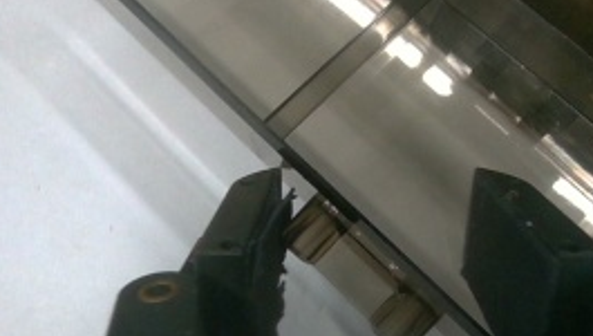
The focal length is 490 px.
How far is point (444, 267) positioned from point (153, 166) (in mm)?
93

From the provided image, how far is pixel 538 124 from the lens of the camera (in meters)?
0.153

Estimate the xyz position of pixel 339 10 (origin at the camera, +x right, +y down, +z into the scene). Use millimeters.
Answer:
(15, -55, 171)

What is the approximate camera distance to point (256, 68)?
0.163 m

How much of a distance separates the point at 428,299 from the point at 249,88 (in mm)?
95

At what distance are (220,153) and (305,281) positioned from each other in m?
0.047

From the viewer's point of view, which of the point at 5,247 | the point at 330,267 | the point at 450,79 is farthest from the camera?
the point at 450,79

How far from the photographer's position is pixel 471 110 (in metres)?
0.159

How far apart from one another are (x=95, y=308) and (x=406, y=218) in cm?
9.3

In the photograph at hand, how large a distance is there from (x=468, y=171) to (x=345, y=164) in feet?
0.130

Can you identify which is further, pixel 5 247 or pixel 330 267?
pixel 5 247

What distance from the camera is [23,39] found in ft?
0.537

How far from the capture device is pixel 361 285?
97mm

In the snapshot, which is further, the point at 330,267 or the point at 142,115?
the point at 142,115

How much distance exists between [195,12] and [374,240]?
117 millimetres

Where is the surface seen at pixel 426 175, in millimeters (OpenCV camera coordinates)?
(41, 2, 152)

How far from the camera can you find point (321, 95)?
0.160m

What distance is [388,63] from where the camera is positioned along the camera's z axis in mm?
164

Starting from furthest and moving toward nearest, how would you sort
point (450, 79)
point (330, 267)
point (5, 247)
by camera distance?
point (450, 79), point (5, 247), point (330, 267)

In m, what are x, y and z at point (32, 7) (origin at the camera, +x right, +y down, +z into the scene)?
(-0.087, -0.053, 0.168)

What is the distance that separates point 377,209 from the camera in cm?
14.8

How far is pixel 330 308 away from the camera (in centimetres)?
13.8
